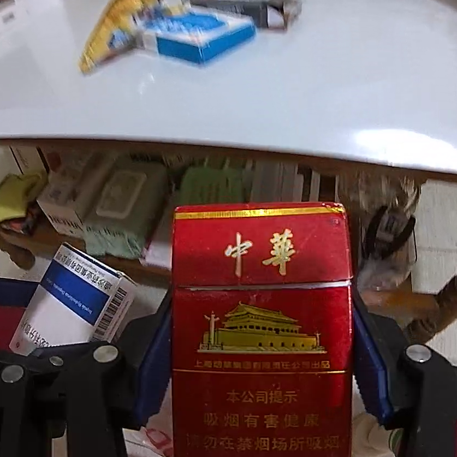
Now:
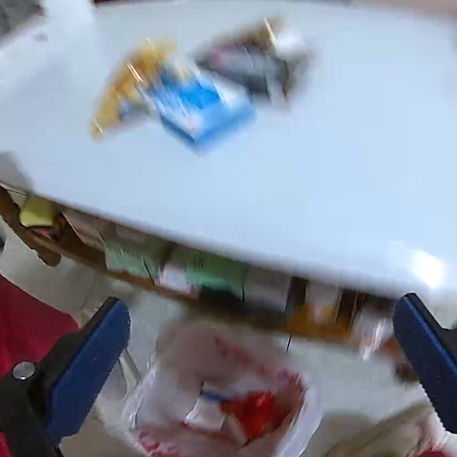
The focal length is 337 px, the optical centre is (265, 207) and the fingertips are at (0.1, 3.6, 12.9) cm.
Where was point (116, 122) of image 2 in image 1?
[107, 58]
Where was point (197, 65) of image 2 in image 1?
[190, 3]
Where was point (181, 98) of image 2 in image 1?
[180, 22]
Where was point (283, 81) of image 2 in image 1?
[279, 8]
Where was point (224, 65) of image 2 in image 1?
[218, 0]
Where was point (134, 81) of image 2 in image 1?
[129, 9]
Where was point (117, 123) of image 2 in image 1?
[108, 59]
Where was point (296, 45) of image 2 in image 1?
out of view
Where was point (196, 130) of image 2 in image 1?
[202, 43]
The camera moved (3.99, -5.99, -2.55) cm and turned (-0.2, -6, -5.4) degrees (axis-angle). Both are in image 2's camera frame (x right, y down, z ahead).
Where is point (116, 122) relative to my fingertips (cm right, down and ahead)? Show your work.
Match in image 1: (107, 58)
Lens distortion: too large to triangulate
Depth ≈ 27.0 cm
Right of the camera ≈ -13.2 cm
Down from the camera ≈ -7.5 cm
From the fingertips = (right, down, depth) − fingertips = (-13.2, -7.5, 27.0) − (0.1, 3.6, 12.9) = (-13.3, -11.1, 14.1) cm
Between the fingers? no
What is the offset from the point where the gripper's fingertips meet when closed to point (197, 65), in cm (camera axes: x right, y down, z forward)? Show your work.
Match in image 1: (190, 3)
Lens distortion: too large to triangulate
Depth ≈ 29.3 cm
Right of the camera ≈ -6.4 cm
Down from the camera ≈ -13.3 cm
From the fingertips = (right, down, depth) − fingertips = (-6.4, -13.3, 29.3) − (0.1, 3.6, 12.9) = (-6.5, -16.9, 16.4) cm
Between the fingers? no
